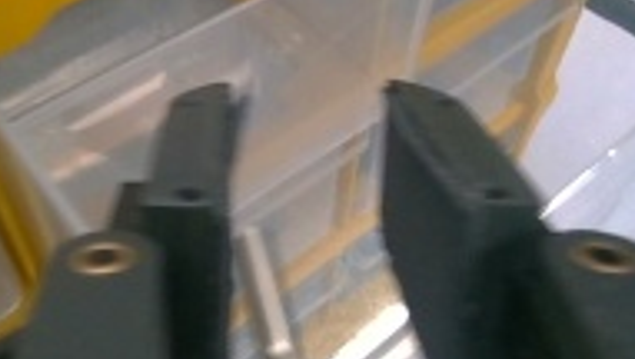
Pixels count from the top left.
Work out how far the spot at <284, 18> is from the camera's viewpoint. 6.2 in.
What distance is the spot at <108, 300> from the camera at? 2.5 in.
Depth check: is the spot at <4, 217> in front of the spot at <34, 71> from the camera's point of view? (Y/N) N.
